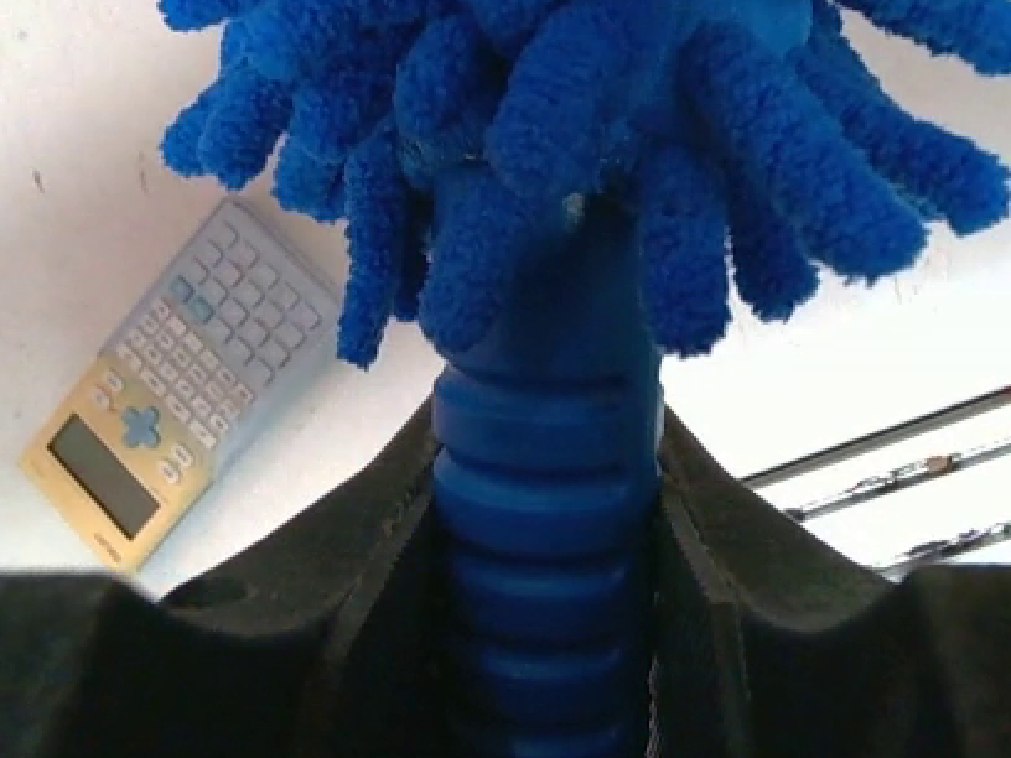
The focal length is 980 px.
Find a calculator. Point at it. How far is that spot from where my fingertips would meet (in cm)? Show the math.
Where the fingertips would meet: pixel (544, 411), depth ≈ 14.9 cm
Calculator: pixel (234, 330), depth ≈ 41.6 cm
Forward = object depth − fingertip depth = 41.6 − 14.9 = 26.7 cm
Right of the fingertips ≈ -13.6 cm
Down from the fingertips ≈ -0.2 cm
Straight-line distance = √(forward² + right² + down²) = √(26.7² + (-13.6)² + (-0.2)²) = 30.0 cm
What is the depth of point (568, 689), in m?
0.103
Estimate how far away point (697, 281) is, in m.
0.088
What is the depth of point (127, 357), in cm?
42.7
